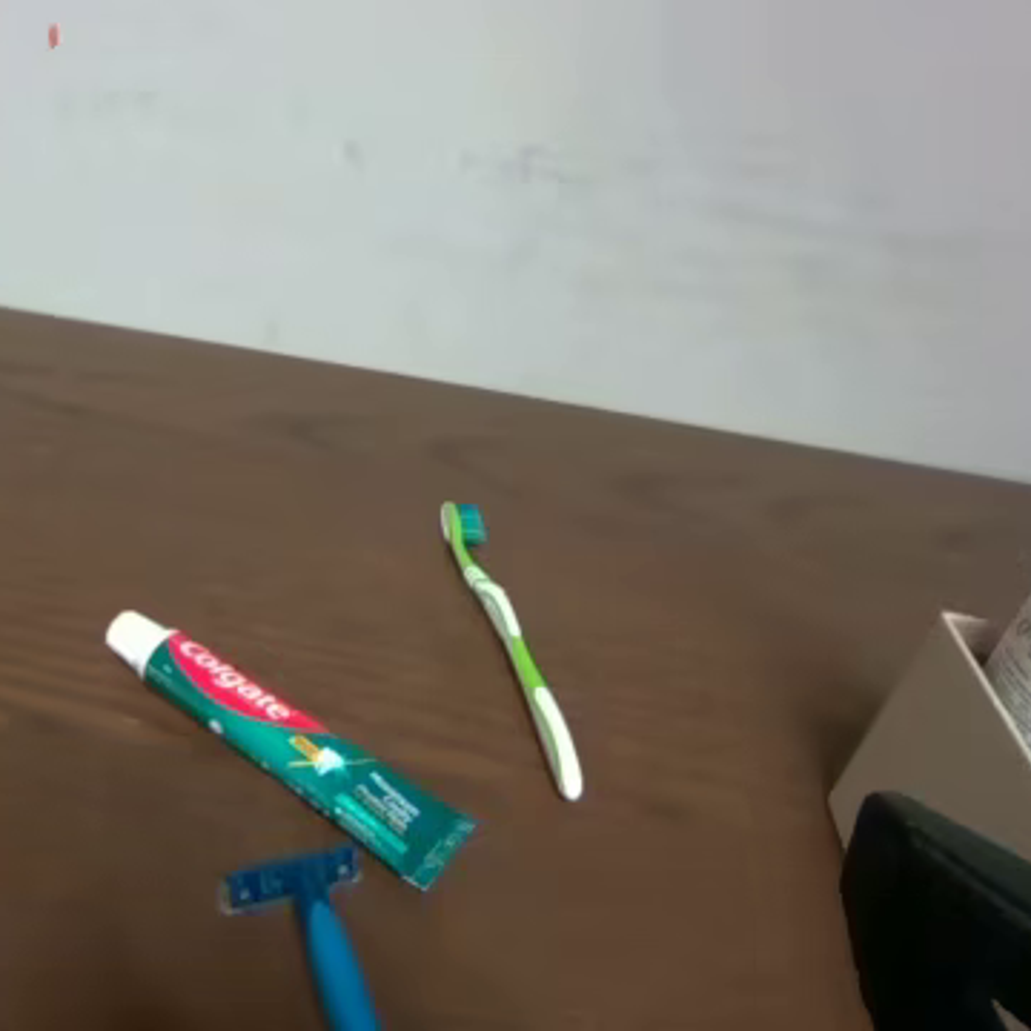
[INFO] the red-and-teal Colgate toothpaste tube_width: 0.023 m
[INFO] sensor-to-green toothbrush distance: 0.453 m
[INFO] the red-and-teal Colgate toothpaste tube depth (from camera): 0.292 m
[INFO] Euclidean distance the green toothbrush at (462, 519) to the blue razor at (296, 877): 0.213 m
